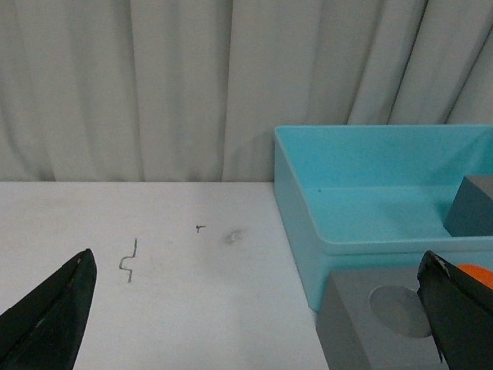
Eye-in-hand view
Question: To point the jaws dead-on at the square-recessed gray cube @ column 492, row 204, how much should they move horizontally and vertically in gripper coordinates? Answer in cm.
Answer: 29.6 centimetres right, 17.6 centimetres down

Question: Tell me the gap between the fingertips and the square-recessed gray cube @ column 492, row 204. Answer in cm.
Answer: Around 44.0 centimetres

